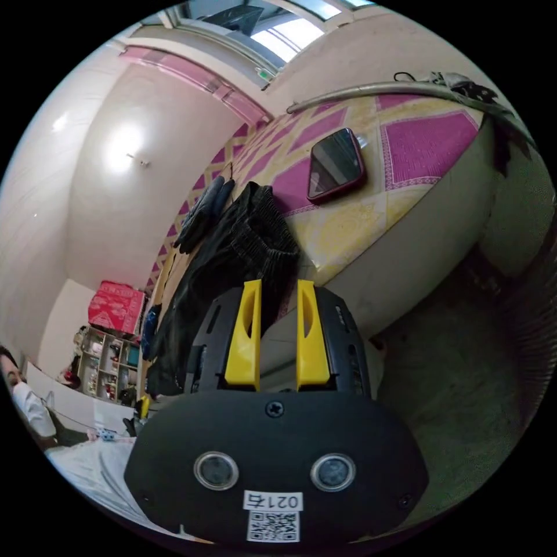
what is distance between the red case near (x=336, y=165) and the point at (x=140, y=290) 368 cm
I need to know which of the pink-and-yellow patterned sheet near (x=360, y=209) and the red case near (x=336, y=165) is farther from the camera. the red case
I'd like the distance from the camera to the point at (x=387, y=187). 15 cm
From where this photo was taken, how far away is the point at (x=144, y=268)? 227 cm
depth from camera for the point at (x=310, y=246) 20 cm
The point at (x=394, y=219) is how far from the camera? 14 cm
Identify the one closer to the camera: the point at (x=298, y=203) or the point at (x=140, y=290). the point at (x=298, y=203)
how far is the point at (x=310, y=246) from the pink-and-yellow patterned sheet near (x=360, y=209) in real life 8 cm
